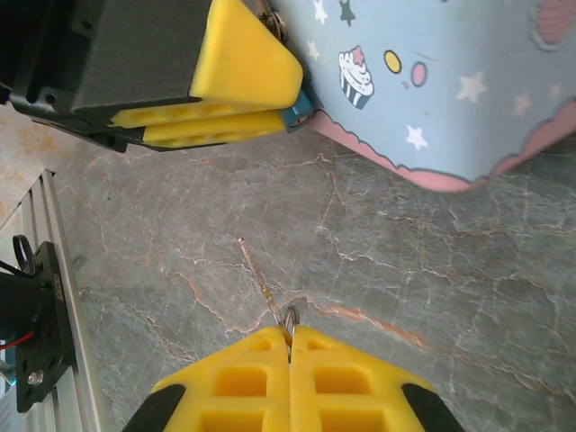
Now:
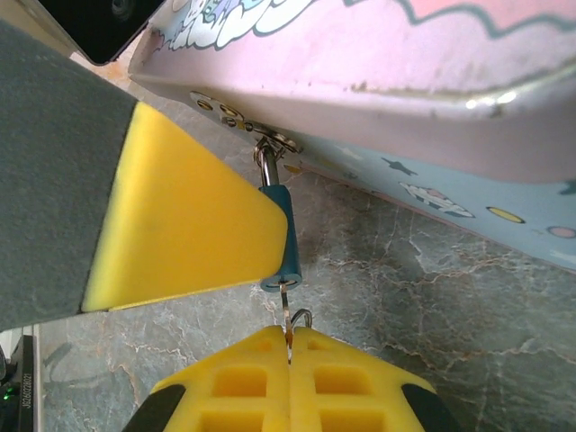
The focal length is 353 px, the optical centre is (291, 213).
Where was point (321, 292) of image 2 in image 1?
[378, 234]
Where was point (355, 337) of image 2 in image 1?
[403, 264]
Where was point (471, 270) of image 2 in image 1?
[487, 232]
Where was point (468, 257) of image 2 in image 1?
[487, 225]
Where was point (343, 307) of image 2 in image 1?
[395, 245]
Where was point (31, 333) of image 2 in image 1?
[52, 241]
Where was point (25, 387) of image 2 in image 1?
[56, 284]
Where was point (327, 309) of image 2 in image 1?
[382, 246]
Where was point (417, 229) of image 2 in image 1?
[455, 204]
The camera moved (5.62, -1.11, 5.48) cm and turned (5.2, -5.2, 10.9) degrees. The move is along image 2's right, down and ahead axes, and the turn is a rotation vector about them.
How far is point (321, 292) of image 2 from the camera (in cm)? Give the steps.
In image 1: (378, 234)
Lens distortion: small
With the camera's turn undone = (378, 234) rotated by (-5.2, 5.2, -10.9) degrees = (419, 247)
Parallax in x = 419 − 321 = 98 px
Pixels from centre = 419 − 291 = 128 px
Depth = (focal length × move right − pixels from centre × move ahead) / parallax = (353 × 5.62 − 128 × 5.48) / 98 = (1983.86 − 701.44) / 98 = 1282.42 / 98 = 13.1 cm
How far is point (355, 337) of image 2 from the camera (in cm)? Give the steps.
In image 1: (403, 264)
Lens distortion: small
With the camera's turn undone = (403, 264) rotated by (-5.2, 5.2, -10.9) degrees = (453, 273)
Parallax in x = 453 − 355 = 98 px
Pixels from centre = 453 − 291 = 162 px
Depth = (focal length × move right − pixels from centre × move ahead) / parallax = (353 × 5.62 − 162 × 5.48) / 98 = (1983.86 − 887.76) / 98 = 1096.1 / 98 = 11.2 cm
